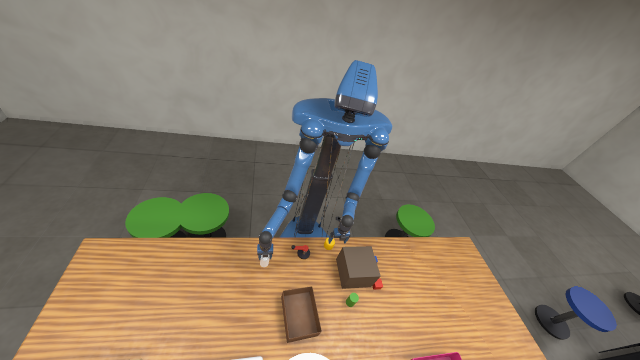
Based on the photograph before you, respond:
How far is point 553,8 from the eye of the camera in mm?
3032

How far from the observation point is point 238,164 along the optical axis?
3.384 m

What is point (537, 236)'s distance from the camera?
3712 millimetres

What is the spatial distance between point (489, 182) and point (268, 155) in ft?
12.920

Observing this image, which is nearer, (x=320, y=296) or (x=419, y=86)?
(x=320, y=296)

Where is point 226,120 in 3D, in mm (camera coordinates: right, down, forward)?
(-1331, -847, 3510)

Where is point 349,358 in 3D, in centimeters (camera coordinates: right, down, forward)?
(16.9, 102.3, 141.4)

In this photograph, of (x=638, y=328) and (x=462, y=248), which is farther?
(x=638, y=328)

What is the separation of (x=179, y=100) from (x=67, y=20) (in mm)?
1167

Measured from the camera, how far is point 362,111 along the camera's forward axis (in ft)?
4.370

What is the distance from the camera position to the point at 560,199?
459.6 cm

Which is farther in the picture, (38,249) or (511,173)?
(511,173)

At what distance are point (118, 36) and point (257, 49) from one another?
144.0cm

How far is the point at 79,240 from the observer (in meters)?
2.257

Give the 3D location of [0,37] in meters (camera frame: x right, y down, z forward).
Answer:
(-3.241, -1.445, 2.502)

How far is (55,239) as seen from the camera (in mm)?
2218

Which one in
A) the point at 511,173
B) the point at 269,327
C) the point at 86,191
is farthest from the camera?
the point at 511,173

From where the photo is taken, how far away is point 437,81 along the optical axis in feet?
11.568

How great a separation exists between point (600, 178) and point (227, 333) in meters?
7.041

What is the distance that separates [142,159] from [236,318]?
261.2 cm

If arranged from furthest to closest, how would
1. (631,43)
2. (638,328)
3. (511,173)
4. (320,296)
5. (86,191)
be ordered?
(511,173), (631,43), (638,328), (86,191), (320,296)

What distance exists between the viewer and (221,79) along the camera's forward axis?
10.157 feet

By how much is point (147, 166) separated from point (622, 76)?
23.335ft
